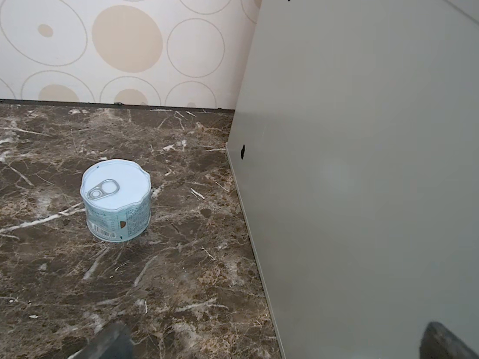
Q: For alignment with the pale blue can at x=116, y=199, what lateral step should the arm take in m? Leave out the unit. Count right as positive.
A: -0.176
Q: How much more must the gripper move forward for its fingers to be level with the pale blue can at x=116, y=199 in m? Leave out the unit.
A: 0.228
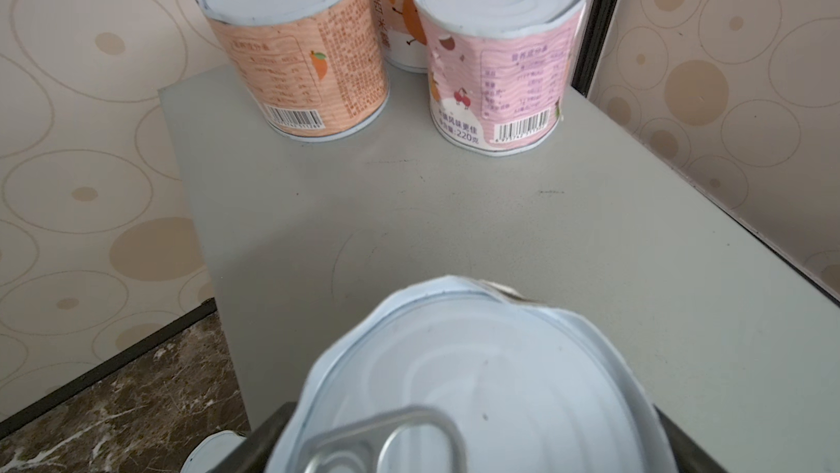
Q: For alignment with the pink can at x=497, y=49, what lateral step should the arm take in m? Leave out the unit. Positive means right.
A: 0.013
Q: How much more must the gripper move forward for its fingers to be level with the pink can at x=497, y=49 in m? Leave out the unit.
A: 0.089
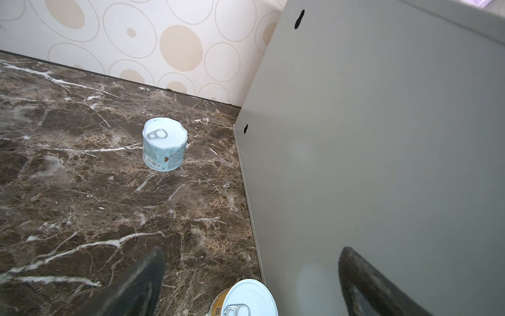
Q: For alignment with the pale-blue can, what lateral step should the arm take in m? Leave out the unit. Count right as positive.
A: -0.144
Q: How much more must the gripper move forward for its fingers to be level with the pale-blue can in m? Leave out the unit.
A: 0.225
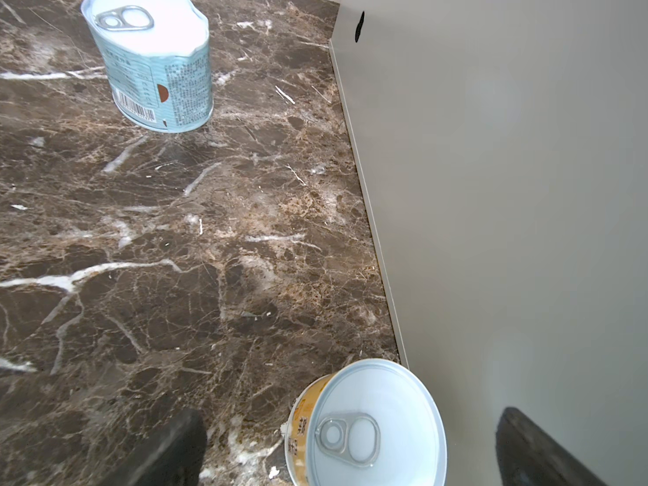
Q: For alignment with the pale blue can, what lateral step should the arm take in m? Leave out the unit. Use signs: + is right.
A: -0.129
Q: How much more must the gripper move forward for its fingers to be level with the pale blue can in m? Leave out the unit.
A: 0.177
